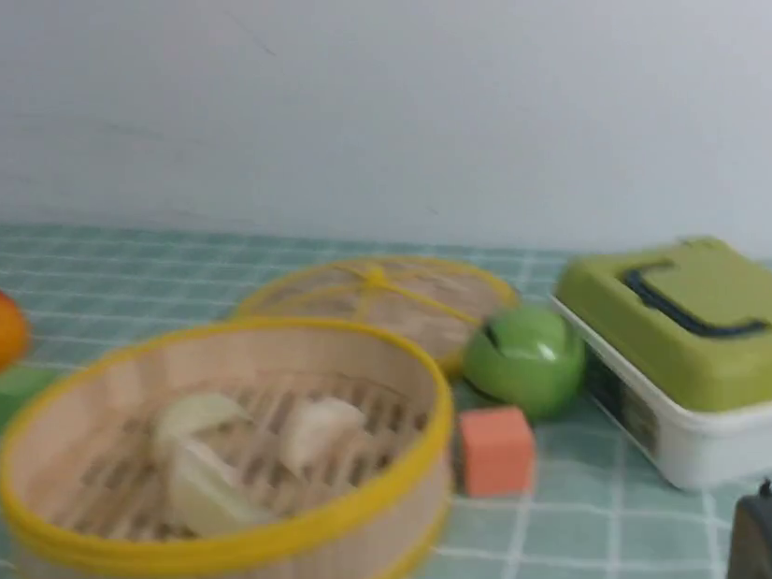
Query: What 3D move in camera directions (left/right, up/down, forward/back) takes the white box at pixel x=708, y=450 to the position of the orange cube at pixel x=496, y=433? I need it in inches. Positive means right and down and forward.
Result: [-4.2, -0.3, +0.6]
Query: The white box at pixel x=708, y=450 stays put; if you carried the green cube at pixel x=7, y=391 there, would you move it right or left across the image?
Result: right
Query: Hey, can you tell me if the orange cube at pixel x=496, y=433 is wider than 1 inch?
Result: yes
